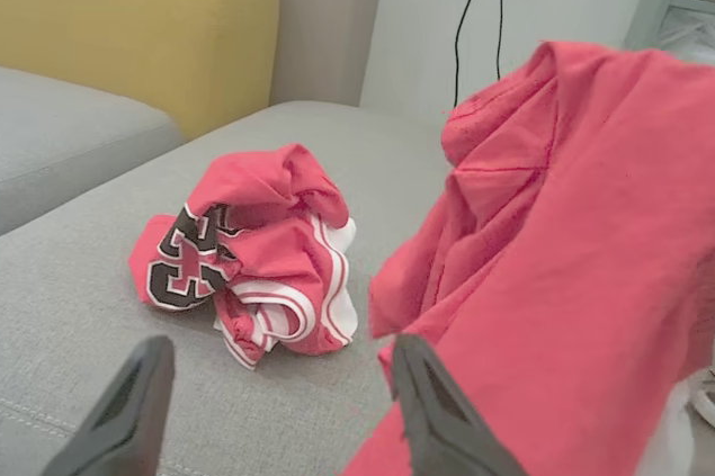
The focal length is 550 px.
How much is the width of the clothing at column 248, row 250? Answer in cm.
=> Close to 18.8 centimetres.
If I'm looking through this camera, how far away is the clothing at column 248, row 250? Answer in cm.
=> Roughly 39.6 centimetres.
